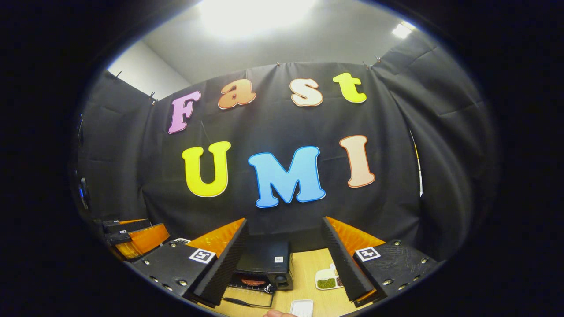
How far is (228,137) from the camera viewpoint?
2.266 ft

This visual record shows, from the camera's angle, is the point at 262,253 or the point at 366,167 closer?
the point at 262,253

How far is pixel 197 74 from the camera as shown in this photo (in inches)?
56.73

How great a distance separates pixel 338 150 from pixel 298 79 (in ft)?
1.775

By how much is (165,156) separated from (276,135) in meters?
0.660

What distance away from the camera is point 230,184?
0.663 metres

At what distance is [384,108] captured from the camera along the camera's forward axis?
0.658 metres

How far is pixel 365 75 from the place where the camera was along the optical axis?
73.0cm

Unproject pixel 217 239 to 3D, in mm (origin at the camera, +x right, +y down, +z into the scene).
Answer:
(-55, 75, 93)

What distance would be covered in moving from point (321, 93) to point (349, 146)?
0.376 meters

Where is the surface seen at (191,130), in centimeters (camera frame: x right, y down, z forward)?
(-54.7, -20.5, 69.7)

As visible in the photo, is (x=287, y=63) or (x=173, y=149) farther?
(x=287, y=63)

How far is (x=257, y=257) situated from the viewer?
40.7 centimetres

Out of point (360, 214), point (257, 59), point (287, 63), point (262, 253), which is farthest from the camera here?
point (257, 59)

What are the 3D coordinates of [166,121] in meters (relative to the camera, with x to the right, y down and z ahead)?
(-0.728, -0.280, 0.625)

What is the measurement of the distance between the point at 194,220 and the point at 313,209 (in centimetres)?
65.8

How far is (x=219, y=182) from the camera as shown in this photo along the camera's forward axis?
662 millimetres

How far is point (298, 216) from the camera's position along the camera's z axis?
639 mm

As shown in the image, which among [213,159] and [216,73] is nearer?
[213,159]

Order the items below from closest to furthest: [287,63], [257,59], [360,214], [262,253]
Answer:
[262,253], [360,214], [287,63], [257,59]

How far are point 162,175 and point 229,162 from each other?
1.509ft

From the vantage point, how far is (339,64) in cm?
76.5

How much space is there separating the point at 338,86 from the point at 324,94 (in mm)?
143
